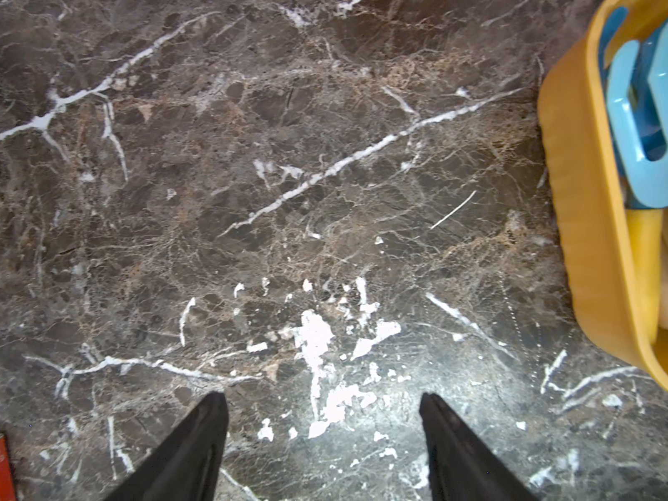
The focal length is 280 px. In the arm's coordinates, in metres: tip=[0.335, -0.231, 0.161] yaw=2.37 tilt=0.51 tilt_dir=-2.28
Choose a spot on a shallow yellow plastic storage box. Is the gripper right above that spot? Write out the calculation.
Shallow yellow plastic storage box: at (607, 298)
Spot straight below the gripper: (327, 319)
Gap right in the picture ≈ 0.175 m
Gap up in the picture ≈ 0.024 m
Picture right, in the arm's axes = (cos(yaw), sin(yaw)) = (cos(2.37), sin(2.37)) = (-0.717, 0.697)
Picture up, in the arm's axes = (-sin(yaw), cos(yaw)) = (-0.697, -0.717)
Move = gap right * picture right + gap up * picture up = 0.175 * (-0.717, 0.697) + 0.024 * (-0.697, -0.717) = (-0.142, 0.105) m
New position = tip + move = (0.335, -0.231) + (-0.142, 0.105) = (0.193, -0.126) m
Length of the move = sqrt((-0.142)^2 + 0.105^2) = 0.177 m
Lined up (within 0.02 m)? 0.177 >= 0.02, so no
